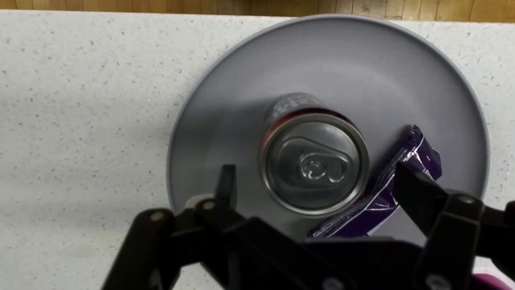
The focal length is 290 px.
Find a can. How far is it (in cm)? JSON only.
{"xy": [314, 162], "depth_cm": 14.4}
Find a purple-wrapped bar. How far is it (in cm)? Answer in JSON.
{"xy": [358, 220], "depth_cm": 23.2}
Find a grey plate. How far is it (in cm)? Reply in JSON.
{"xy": [347, 59], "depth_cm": 23.0}
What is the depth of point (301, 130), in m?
0.14
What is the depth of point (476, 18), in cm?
101.4
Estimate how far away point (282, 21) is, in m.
0.22
